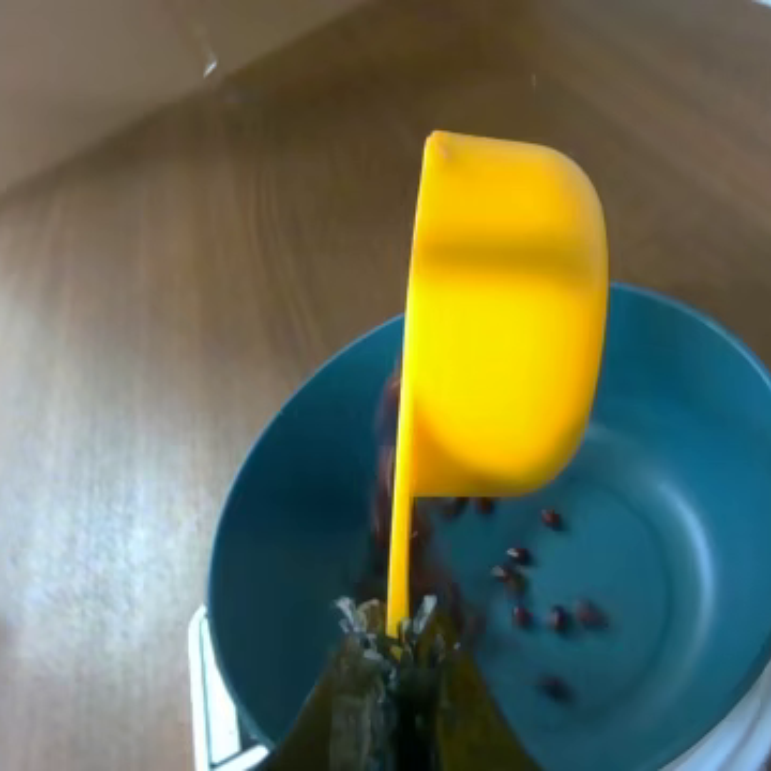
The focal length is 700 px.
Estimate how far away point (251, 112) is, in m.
0.740
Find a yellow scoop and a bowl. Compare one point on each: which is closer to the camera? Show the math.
Yellow scoop: pixel (506, 322), depth ≈ 10.4 cm
Bowl: pixel (682, 500), depth ≈ 23.0 cm
Comparison: 10.4 < 23.0
Answer: yellow scoop
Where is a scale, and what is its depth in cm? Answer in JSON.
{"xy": [752, 724], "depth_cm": 19.3}
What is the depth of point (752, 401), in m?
0.187
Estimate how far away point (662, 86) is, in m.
0.487
